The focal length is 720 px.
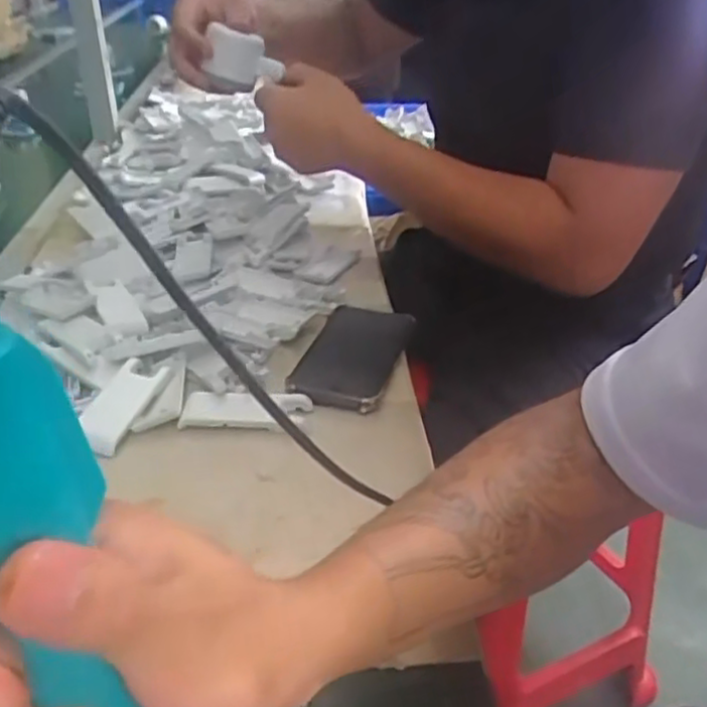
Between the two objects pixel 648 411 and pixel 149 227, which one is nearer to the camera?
pixel 648 411

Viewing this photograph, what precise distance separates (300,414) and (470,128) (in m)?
0.453

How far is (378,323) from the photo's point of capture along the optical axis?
0.721 m

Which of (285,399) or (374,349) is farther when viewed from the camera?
(374,349)

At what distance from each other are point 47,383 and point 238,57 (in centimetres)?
63.2

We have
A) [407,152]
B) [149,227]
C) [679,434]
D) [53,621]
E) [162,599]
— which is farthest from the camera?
[149,227]

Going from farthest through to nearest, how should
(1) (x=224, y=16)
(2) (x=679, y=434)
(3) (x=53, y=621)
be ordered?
(1) (x=224, y=16)
(2) (x=679, y=434)
(3) (x=53, y=621)

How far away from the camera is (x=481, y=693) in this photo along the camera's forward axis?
0.385 metres

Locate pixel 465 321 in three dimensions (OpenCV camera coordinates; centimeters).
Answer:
(13.5, -3.8, 86.6)

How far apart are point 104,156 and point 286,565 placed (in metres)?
0.943

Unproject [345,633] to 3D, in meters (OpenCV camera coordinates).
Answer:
(-0.003, 0.102, 0.261)

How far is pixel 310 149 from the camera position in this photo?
67.5cm

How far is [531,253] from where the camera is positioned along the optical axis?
0.647 m

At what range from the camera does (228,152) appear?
101.9 cm

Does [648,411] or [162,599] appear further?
[648,411]

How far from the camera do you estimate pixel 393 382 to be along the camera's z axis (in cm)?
62.0

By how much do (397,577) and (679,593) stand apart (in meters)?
1.266

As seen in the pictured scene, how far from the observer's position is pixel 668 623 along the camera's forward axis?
52.13 inches

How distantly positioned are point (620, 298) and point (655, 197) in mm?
213

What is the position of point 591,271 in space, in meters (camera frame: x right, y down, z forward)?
(0.217, -0.075, 0.656)

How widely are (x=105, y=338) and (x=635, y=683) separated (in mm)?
1013

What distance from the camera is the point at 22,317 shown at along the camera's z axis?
0.714m

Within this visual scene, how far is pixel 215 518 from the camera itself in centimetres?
48.9
